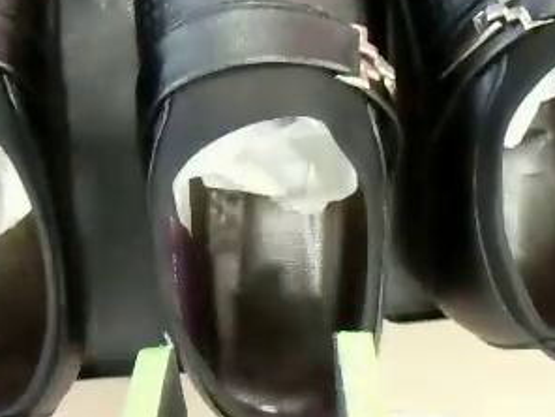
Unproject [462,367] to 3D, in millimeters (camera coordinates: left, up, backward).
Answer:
(-107, -91, -376)

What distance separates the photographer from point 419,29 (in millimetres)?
253

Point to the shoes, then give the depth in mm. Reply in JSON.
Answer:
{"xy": [267, 92], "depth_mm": 174}

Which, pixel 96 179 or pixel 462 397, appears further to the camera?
pixel 462 397

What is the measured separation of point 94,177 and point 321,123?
133 millimetres

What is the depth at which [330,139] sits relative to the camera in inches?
7.19

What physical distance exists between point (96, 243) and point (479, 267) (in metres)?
0.157

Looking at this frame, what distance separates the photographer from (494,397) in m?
0.377

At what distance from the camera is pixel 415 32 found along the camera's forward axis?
0.256 m

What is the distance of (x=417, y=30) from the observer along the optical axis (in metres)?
0.256

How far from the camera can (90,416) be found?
0.348m

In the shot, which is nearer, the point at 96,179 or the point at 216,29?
the point at 216,29

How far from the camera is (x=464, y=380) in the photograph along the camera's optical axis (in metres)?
0.376

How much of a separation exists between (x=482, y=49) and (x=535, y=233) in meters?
0.083

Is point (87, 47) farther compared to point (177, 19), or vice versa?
point (87, 47)

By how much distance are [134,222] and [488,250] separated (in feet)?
0.476

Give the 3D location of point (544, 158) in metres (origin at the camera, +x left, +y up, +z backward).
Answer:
(-0.109, 0.020, -0.262)

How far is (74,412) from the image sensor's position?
0.347 m
